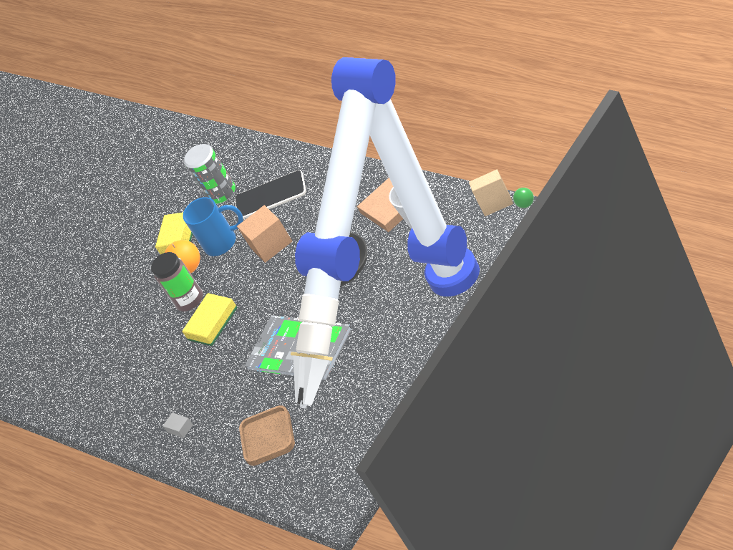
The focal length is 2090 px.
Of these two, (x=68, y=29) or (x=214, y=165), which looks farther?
(x=68, y=29)

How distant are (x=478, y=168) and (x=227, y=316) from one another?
1107 mm

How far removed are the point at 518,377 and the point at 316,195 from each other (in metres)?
0.87

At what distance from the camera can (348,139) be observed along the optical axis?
3595 millimetres

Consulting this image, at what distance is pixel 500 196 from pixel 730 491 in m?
0.76

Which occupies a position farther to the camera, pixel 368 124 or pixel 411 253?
pixel 411 253

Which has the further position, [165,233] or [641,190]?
[165,233]

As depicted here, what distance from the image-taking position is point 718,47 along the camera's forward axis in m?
4.98

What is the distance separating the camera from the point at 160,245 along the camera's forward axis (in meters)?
4.29

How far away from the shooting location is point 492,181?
156.97 inches

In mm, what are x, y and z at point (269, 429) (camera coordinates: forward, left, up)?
(3893, 181, -288)

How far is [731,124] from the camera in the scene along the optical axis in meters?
4.80

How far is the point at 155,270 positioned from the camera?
4117mm

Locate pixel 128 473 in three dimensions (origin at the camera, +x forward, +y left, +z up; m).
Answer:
(4.813, 0.549, -0.457)

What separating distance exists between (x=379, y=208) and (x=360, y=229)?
58 millimetres

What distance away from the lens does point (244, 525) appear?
4579 millimetres

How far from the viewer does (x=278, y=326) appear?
4044mm
